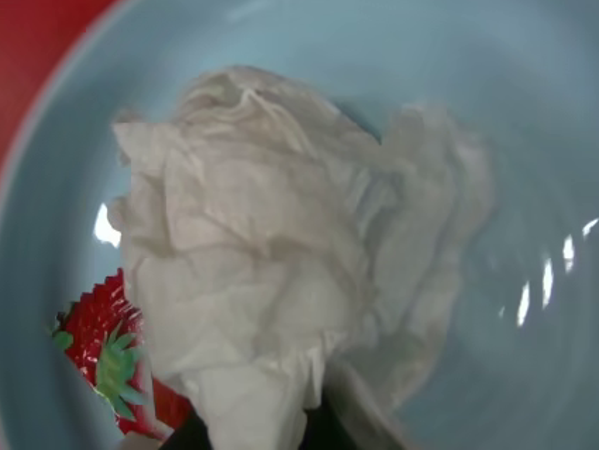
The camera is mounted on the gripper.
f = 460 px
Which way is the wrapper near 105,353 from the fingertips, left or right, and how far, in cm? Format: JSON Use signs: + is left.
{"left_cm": 4.0}
